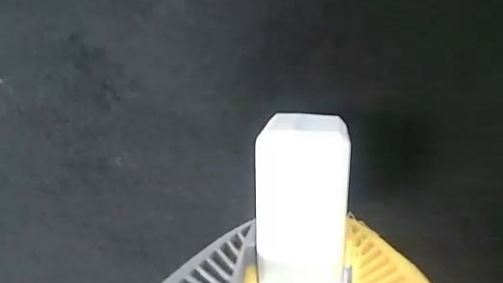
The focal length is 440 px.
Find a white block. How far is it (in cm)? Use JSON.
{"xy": [302, 149], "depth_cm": 9.9}
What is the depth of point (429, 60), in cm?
12.3
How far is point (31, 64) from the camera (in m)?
0.137
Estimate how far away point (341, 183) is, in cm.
10.3
